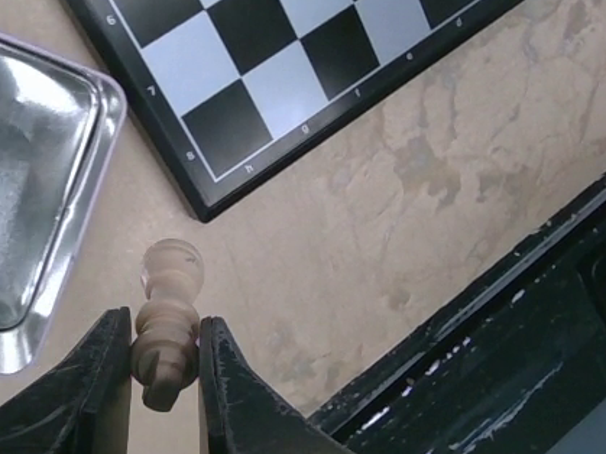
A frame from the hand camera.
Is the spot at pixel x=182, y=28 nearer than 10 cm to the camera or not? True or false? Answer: false
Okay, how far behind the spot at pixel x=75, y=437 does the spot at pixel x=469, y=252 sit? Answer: Depth difference is 30.3 cm.
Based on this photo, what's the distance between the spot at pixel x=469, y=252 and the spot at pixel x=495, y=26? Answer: About 12.3 cm, straight-line.
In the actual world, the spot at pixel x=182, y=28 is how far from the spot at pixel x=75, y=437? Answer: 20.7 cm or so.
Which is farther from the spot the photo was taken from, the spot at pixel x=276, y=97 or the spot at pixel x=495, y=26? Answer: That would be the spot at pixel x=495, y=26.
